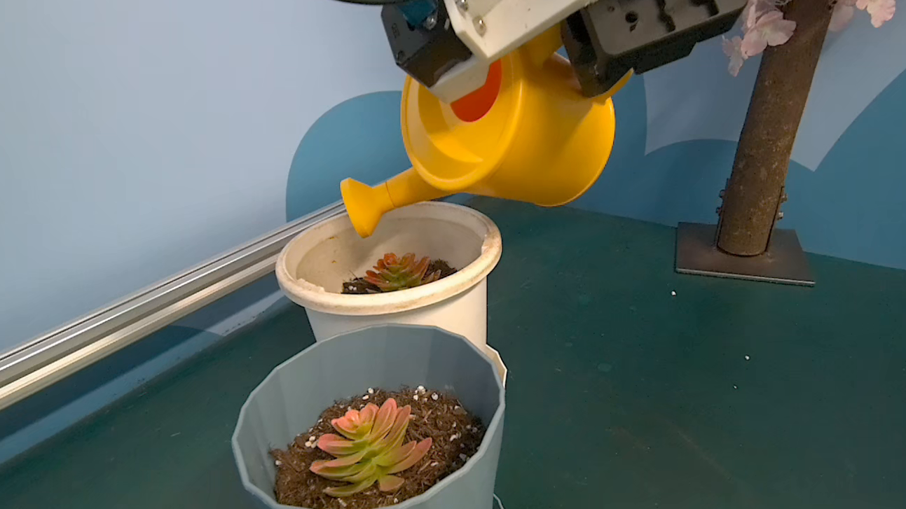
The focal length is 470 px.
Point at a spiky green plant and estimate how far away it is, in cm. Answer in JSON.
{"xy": [375, 453], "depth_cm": 24.6}
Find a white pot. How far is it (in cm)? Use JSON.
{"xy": [431, 228], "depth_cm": 40.0}
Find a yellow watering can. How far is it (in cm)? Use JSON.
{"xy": [520, 141], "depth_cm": 25.5}
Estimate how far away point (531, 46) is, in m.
0.239
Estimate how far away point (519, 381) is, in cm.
42.9
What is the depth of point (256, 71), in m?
0.485
